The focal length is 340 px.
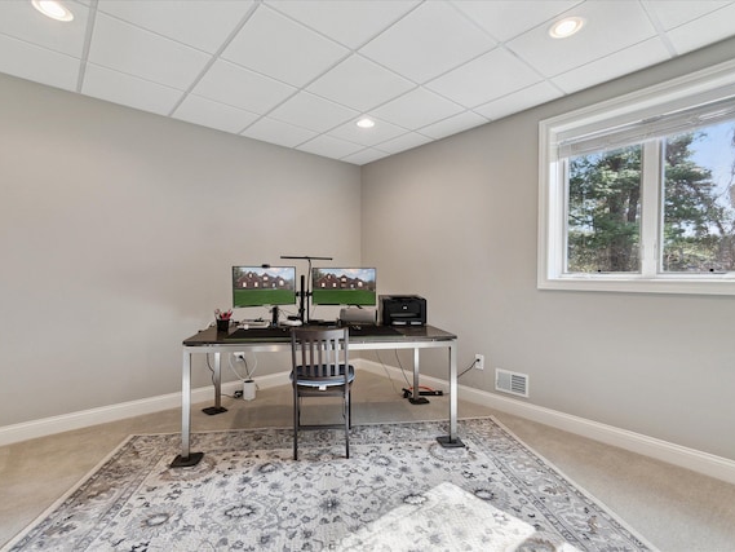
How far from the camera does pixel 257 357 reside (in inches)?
144

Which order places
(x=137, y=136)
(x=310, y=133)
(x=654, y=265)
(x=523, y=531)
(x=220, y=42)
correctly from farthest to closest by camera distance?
(x=310, y=133), (x=137, y=136), (x=654, y=265), (x=220, y=42), (x=523, y=531)

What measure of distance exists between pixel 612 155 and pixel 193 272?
3.76 metres

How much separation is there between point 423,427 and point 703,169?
8.76 feet

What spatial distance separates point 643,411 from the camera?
2.41 metres

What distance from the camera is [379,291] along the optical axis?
439cm

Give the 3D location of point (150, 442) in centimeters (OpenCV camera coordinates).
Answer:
(-161, 123, 247)

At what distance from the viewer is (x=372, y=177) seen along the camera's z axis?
4452mm

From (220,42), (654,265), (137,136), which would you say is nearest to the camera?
(220,42)

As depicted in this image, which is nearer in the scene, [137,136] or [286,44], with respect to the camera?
[286,44]

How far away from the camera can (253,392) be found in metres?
3.43

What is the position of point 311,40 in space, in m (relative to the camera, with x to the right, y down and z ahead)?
(-0.34, -1.41, 2.03)

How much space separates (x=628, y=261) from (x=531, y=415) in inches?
57.1

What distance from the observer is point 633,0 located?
1766 mm

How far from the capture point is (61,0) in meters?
1.72

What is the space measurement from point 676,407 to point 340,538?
90.4 inches

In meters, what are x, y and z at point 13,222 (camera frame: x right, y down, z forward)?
(-2.60, -0.39, 2.42)

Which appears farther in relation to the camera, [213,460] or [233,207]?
[233,207]

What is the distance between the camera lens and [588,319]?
2.67 metres

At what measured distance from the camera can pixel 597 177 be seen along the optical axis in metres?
2.77

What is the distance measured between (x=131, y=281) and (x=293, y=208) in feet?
5.92

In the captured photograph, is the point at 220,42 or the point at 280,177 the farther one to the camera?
the point at 280,177

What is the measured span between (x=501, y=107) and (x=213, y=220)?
287cm
